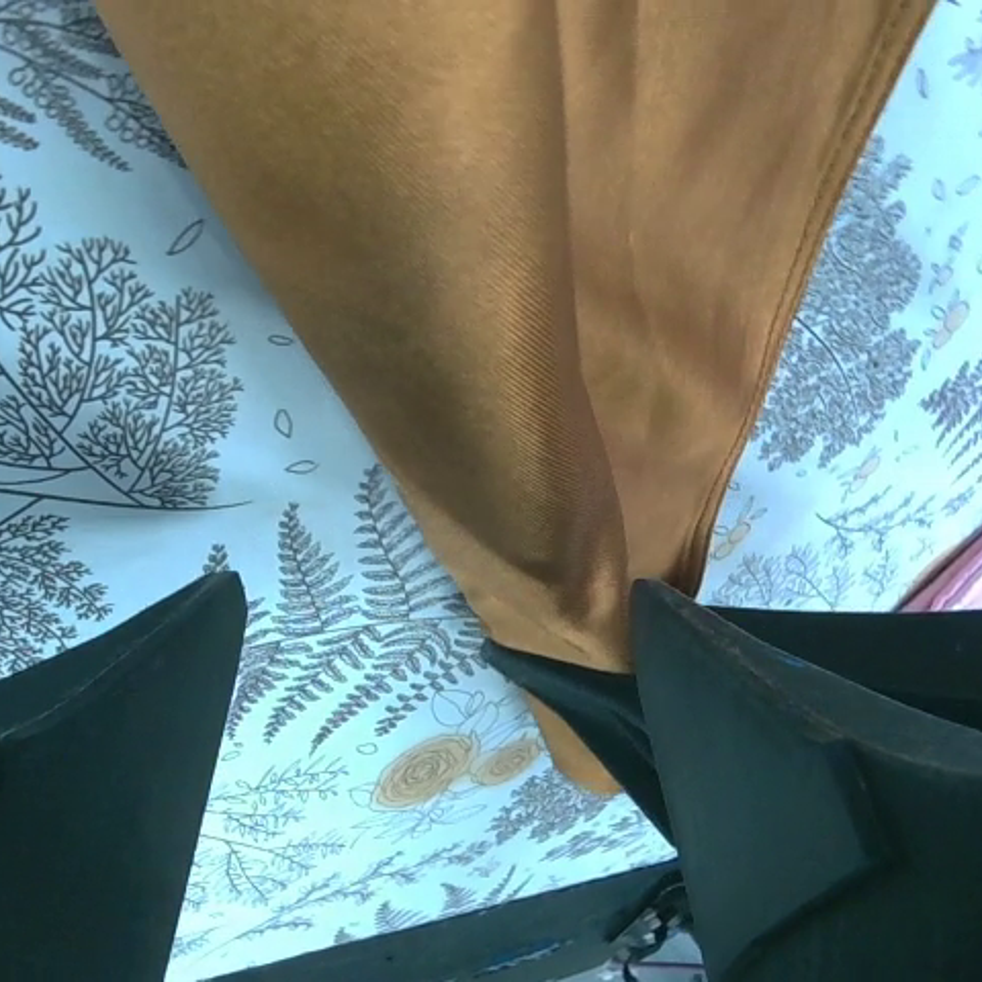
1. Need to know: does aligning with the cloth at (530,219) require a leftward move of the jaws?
nope
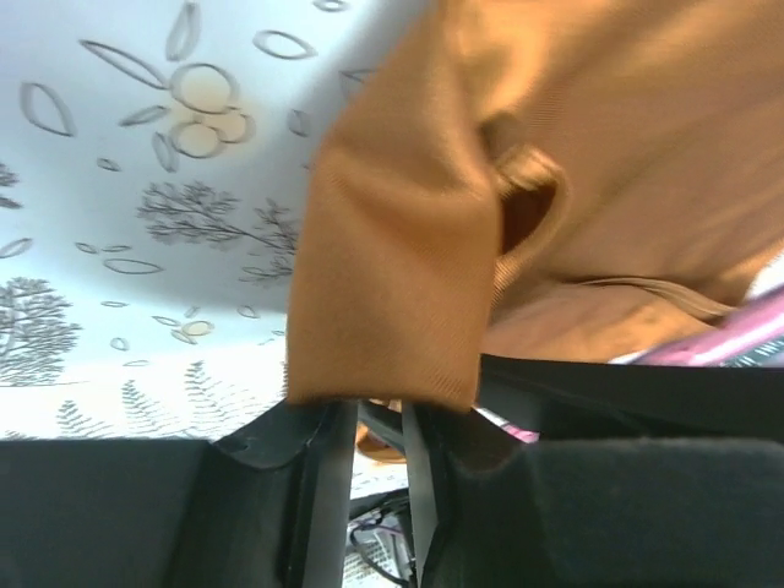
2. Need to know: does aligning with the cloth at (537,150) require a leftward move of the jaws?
nope
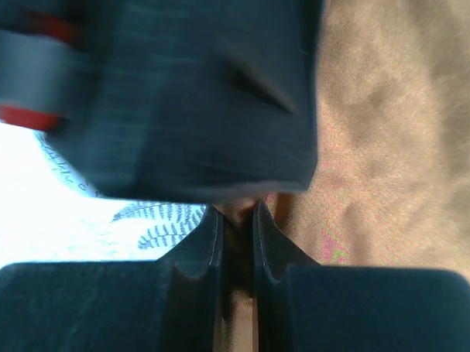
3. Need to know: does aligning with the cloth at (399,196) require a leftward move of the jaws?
nope
